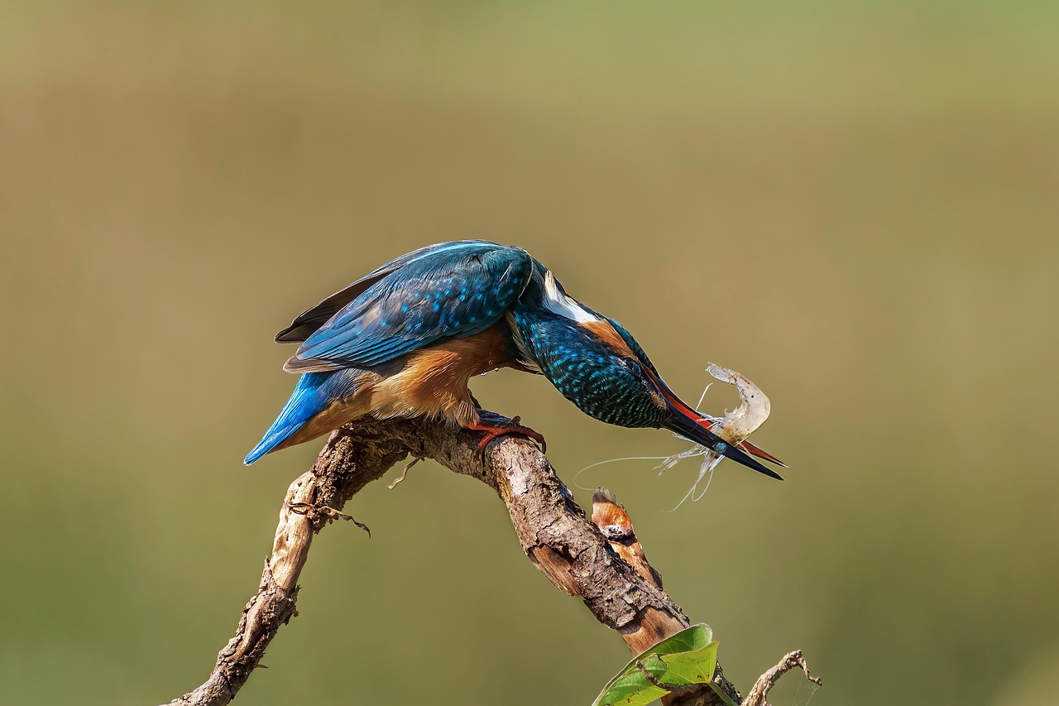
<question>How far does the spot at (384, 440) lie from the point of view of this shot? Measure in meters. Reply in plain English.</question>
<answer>It's about 0.363 m away.</answer>
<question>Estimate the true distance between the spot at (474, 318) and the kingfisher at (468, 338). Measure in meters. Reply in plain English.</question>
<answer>My estimate is 0.009 m.</answer>
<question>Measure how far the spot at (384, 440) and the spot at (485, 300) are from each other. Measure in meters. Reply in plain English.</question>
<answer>Roughly 0.054 m.</answer>
